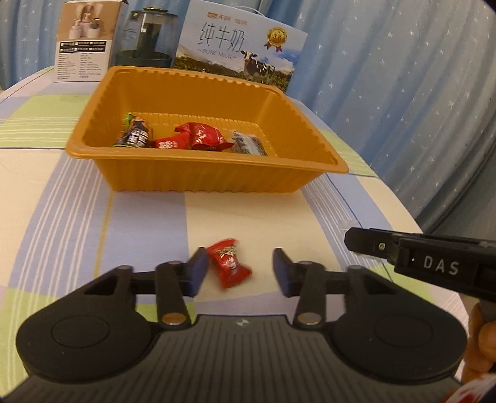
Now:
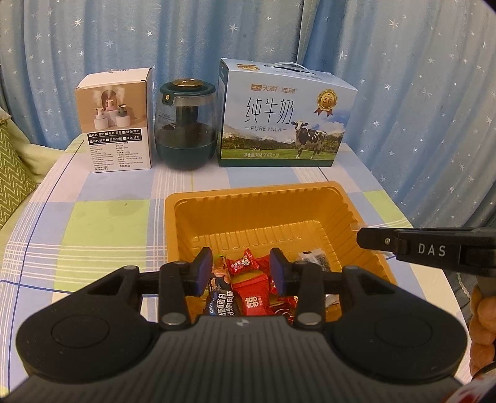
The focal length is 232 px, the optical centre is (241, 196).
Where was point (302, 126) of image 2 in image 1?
[251, 57]
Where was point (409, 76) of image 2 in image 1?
[367, 46]
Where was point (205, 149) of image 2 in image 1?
[158, 62]
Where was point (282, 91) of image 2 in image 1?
[235, 21]
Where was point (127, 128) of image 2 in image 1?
[95, 40]
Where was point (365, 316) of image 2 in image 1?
on the gripper
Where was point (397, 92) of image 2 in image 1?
[354, 59]
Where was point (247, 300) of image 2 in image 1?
[161, 143]
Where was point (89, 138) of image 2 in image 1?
[60, 46]
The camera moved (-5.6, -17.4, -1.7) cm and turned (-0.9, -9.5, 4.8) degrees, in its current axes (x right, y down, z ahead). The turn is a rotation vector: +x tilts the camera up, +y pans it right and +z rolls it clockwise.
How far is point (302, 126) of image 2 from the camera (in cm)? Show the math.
In image 1: (251, 57)
Lens distortion: too large to triangulate
Depth ≈ 44.7 cm
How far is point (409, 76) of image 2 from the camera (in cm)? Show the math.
In image 1: (367, 46)
Lens distortion: too large to triangulate
Depth ≈ 50.2 cm
